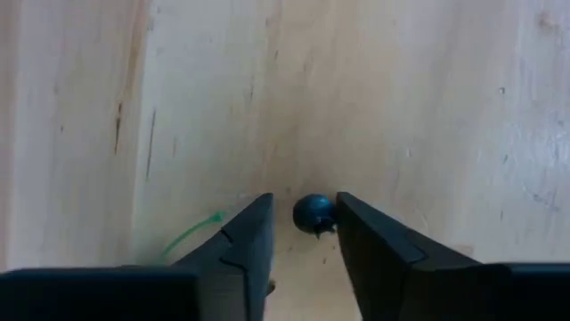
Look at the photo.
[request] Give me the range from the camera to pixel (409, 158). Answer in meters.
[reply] 0.108
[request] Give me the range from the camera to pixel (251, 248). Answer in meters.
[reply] 0.066
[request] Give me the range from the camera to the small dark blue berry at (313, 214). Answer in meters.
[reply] 0.105
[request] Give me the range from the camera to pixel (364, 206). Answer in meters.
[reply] 0.093
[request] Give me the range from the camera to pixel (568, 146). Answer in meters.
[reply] 0.110
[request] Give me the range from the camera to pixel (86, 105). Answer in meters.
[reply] 0.102
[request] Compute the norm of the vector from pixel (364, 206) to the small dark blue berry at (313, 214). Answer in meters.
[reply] 0.020
